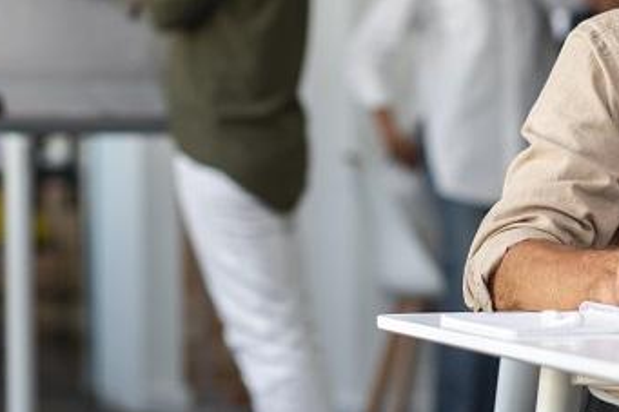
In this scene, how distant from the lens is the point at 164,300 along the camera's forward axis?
634cm

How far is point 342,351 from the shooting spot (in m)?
5.99

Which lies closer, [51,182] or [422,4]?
[422,4]

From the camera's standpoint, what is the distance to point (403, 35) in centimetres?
540

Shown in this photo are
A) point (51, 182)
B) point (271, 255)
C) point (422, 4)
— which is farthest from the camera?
point (51, 182)

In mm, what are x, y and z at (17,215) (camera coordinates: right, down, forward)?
(-561, 17, 4243)

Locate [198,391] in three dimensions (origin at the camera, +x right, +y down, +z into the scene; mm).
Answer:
(-320, 537, 6367)

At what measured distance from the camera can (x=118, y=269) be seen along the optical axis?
6.57 m

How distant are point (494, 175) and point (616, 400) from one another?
3.09 metres

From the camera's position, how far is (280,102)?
13.2 feet

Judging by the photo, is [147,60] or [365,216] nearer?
[147,60]

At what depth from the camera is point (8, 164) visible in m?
4.21

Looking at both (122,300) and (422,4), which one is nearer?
(422,4)

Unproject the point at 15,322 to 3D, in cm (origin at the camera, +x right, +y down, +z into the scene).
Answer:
(-56, 22, 424)

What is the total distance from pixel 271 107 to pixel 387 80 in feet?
4.81

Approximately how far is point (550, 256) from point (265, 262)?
75.6 inches

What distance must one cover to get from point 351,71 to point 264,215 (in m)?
1.52

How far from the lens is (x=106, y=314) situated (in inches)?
267

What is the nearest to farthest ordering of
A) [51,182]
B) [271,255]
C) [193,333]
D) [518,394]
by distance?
[518,394]
[271,255]
[193,333]
[51,182]

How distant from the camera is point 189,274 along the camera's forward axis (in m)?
6.34

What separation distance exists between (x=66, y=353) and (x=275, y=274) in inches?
185

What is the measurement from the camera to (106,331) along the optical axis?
267 inches

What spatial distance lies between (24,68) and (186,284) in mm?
2284
